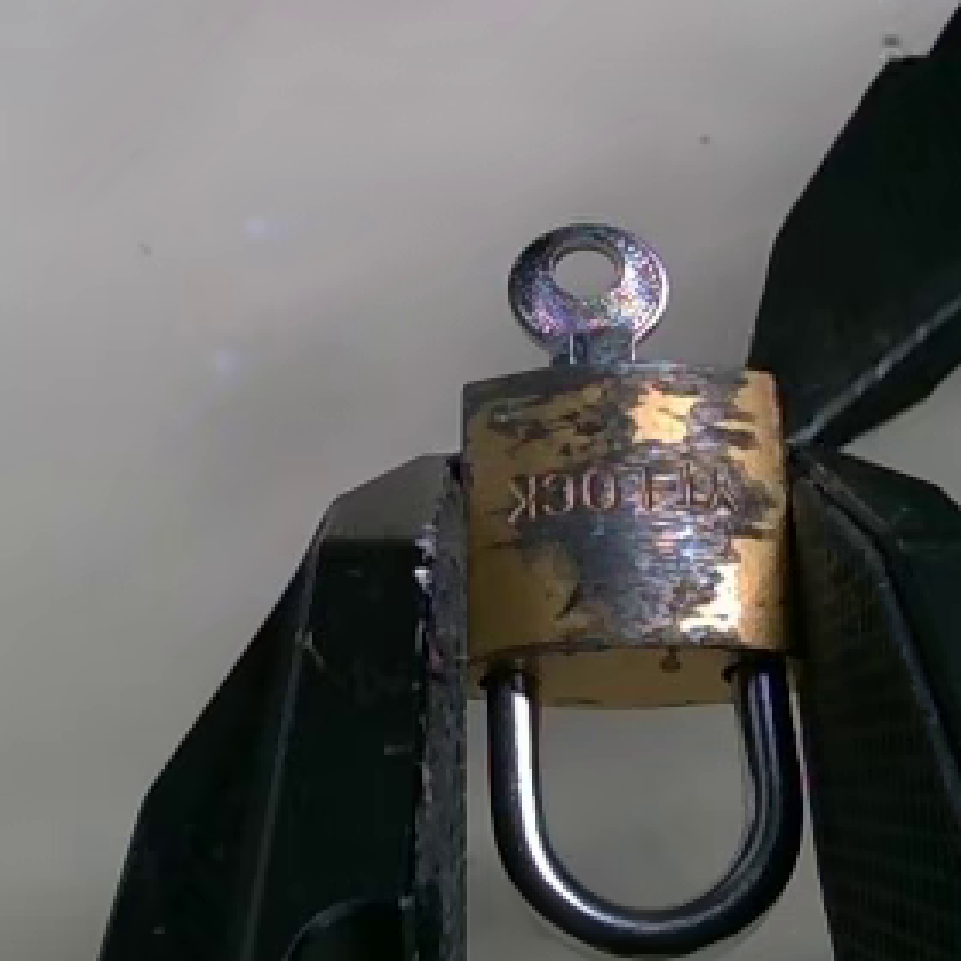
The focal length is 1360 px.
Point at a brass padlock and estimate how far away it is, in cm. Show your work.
Location: (626, 530)
Endpoints: (615, 230), (641, 954)
Apparent size = √((641 - 615)² + (954 - 230)²) = 724 px
Physical size ≈ 5.3 cm
Distance = focal length · physical size / apparent size = 1360 · 5.3 / 724 = 10.0 cm
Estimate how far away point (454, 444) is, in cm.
21.1
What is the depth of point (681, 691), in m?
0.098
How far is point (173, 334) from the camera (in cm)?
23.8
